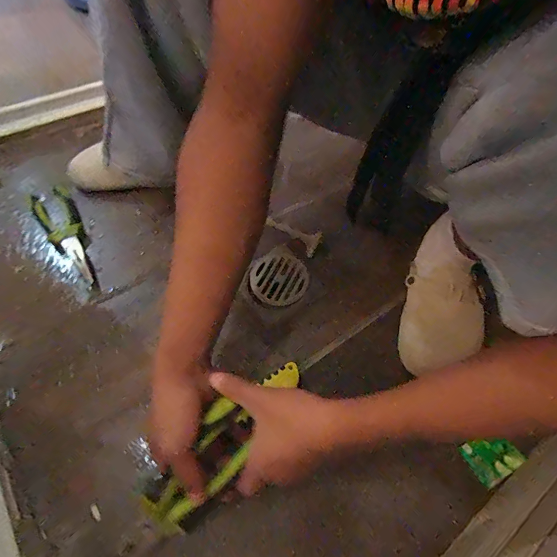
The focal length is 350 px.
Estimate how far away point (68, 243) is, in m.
0.494
